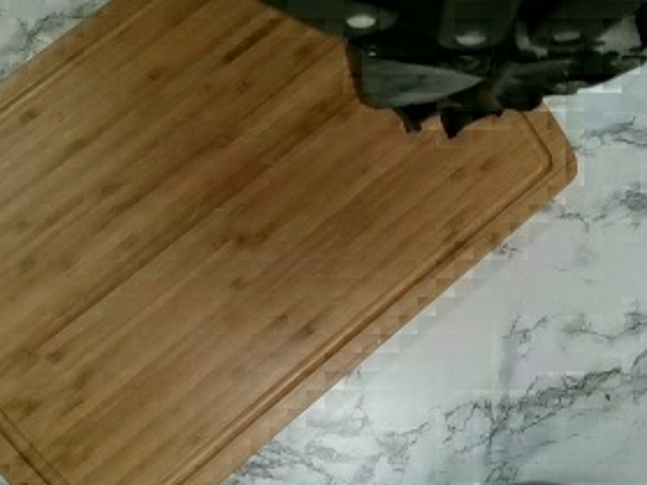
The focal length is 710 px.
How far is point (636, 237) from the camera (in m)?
0.48
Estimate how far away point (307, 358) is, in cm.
44.8
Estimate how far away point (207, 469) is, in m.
0.44
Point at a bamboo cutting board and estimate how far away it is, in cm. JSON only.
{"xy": [188, 261], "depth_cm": 45.8}
